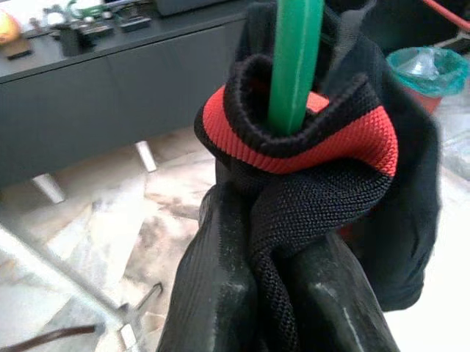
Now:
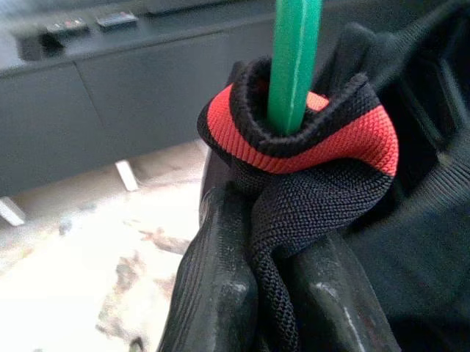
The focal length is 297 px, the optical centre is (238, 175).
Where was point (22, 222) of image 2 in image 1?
[61, 199]
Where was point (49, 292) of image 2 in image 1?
[85, 252]
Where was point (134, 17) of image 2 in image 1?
[149, 20]
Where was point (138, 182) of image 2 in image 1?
[156, 164]
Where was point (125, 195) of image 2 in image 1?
[146, 175]
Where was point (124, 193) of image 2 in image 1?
[145, 173]
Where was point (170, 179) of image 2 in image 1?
[184, 161]
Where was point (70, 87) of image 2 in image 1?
[101, 77]
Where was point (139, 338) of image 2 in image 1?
[160, 283]
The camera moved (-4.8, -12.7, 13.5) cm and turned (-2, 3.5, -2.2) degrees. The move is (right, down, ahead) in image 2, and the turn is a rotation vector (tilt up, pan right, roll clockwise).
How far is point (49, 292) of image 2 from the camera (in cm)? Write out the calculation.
Match in image 1: (85, 252)
Lens distortion: small
With the camera's turn undone = (85, 252) rotated by (2, -3.5, 2.2) degrees = (60, 237)
Shift in y = 237 − 292 = -55 px
Pixels from centre = 237 − 175 = 62 px
Depth = (focal length × move down − pixels from centre × move ahead) ÷ shift = (297 × (-12.7) − 62 × 13.5) ÷ (-55) = (-3771.9 − 837) ÷ (-55) = -4608.9 ÷ (-55) = 83.8 cm
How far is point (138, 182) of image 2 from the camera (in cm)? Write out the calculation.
Match in image 1: (156, 164)
Lens distortion: small
With the camera's turn undone = (156, 164) rotated by (2, -3.5, 2.2) degrees = (137, 150)
Shift in y = 150 − 182 = -32 px
Pixels from centre = 150 − 175 = -25 px
Depth = (focal length × move down − pixels from centre × move ahead) ÷ shift = (297 × (-12.7) − (-25) × 13.5) ÷ (-32) = (-3771.9 − (-337.5)) ÷ (-32) = -3434.4 ÷ (-32) = 107.3 cm
